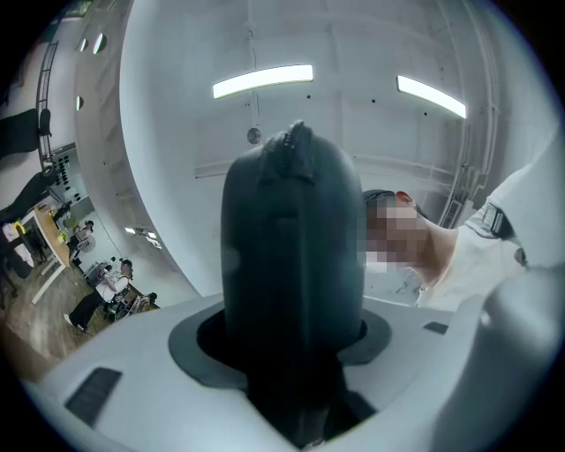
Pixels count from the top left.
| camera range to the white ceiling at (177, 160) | 1.94 metres |
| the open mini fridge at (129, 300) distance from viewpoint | Not visible |
